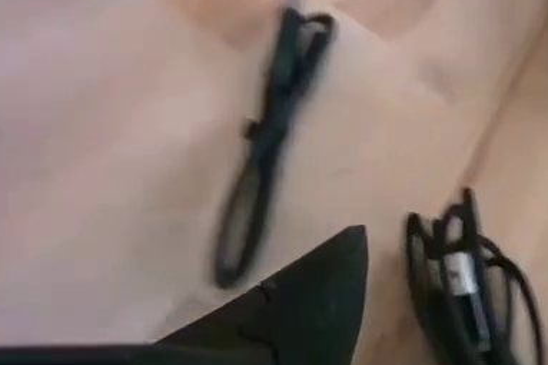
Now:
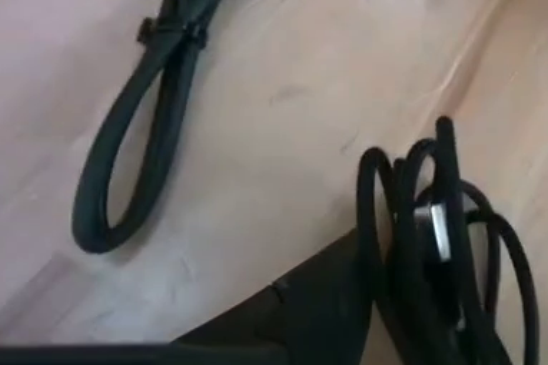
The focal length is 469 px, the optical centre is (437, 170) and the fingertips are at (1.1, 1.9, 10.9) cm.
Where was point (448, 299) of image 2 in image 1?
[476, 324]
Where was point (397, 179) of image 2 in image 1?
[430, 234]
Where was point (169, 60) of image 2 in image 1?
[267, 152]
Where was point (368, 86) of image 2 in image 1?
[406, 165]
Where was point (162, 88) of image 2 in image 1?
[261, 173]
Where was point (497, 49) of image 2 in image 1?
[502, 134]
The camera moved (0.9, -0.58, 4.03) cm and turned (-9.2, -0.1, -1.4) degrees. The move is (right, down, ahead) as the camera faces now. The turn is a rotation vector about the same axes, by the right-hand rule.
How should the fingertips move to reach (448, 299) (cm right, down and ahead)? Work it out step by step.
Match in image 1: (476, 324)
Lens distortion: small
Without the rotation = (476, 324) rotated by (9.2, 0.1, 1.4) degrees = (473, 245)
Shift in y = 245 - 299 = -54 px
Pixels from centre = 245 - 170 = 75 px
Depth = (focal length × move down - pixels from centre × move ahead) / shift = (469 × (-0.58) - 75 × 4.03) / (-54) = (-272.02 - 302.25) / (-54) = -574.27 / (-54) = 10.6 cm
Right of the camera = (x - centre x) × depth / focal length = (448 - 437) × 10.6 / 469 = 0.2 cm
Down from the camera = (y - centre y) × depth / focal length = (299 - 170) × 10.6 / 469 = 2.9 cm
From the fingertips = (right, down, depth) - fingertips = (0.2, 2.9, 10.6) - (1.1, 1.9, 10.9) = (-0.9, 1.0, -0.3) cm
Between the fingers? yes
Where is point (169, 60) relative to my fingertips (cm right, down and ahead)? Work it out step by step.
Match in image 1: (267, 152)
Lens distortion: small
Without the rotation = (267, 152) rotated by (9.2, 0.1, 1.4) degrees = (266, 71)
Shift in x = 266 - 169 = 97 px
Pixels from centre = 266 - 437 = -171 px
Depth = (focal length × move right - pixels from centre × move ahead) / shift = (469 × 0.9 - (-171) × 4.03) / 97 = (422.1 - (-689.13)) / 97 = 1111.23 / 97 = 11.5 cm
Right of the camera = (x - centre x) × depth / focal length = (169 - 437) × 11.5 / 469 = -6.6 cm
Down from the camera = (y - centre y) × depth / focal length = (60 - 170) × 11.5 / 469 = -2.7 cm
From the fingertips = (right, down, depth) - fingertips = (-6.6, -2.7, 11.5) - (1.1, 1.9, 10.9) = (-7.7, -4.6, 0.6) cm
Between the fingers? no
